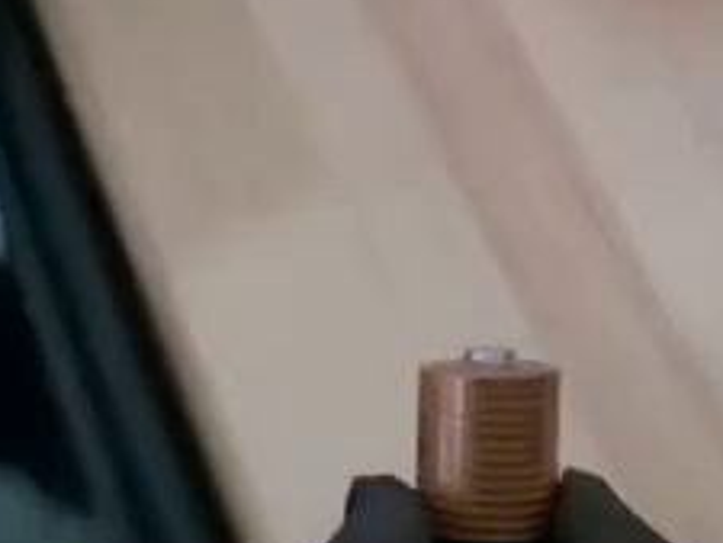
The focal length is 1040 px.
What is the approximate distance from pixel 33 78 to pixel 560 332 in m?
0.15

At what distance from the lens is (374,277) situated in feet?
0.72

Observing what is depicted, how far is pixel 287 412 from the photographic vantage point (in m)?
0.22

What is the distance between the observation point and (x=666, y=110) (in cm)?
21.2

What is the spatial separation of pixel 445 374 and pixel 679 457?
111 mm

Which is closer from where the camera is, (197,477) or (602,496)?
(602,496)

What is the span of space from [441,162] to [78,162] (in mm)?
90

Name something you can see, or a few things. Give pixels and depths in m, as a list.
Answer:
- battery [486, 425]: 0.092 m

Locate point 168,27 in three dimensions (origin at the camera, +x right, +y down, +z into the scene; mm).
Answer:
(-47, -59, 259)

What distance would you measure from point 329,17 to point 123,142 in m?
0.06

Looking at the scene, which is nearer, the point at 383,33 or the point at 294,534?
the point at 294,534

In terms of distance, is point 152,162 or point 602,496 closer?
point 602,496

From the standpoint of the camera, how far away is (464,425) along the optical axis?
0.302 feet

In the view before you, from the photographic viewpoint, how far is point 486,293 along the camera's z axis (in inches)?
8.32

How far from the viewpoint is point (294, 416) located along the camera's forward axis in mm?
216

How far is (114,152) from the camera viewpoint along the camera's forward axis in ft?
0.83

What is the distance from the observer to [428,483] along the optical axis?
0.309ft

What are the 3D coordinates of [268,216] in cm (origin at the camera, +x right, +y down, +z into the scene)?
(-2.0, -1.2, 23.3)
